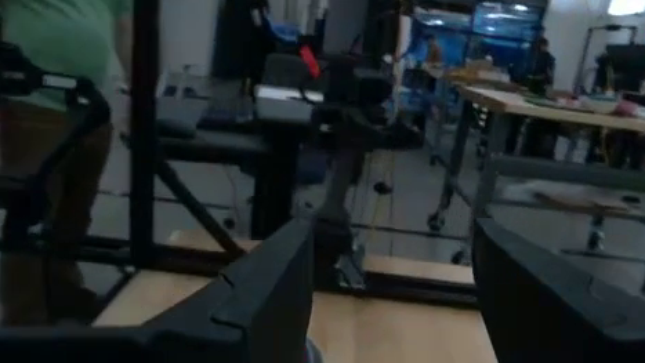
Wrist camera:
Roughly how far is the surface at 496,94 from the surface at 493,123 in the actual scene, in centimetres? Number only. 25.9
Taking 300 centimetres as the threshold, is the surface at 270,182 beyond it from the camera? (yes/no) no
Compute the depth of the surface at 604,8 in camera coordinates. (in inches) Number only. 209.0
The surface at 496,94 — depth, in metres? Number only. 2.726
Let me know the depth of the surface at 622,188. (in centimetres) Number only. 273.0
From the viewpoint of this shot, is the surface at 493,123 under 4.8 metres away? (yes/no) yes
